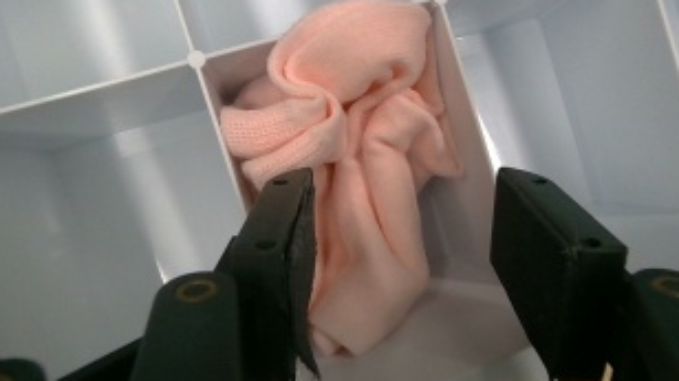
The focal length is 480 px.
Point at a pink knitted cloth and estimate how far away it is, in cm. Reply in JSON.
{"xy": [340, 111], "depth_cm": 11.2}
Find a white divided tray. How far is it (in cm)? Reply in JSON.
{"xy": [633, 23], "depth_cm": 13.5}
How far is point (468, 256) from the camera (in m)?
0.149
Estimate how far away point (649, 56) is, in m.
0.134
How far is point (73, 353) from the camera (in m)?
0.128
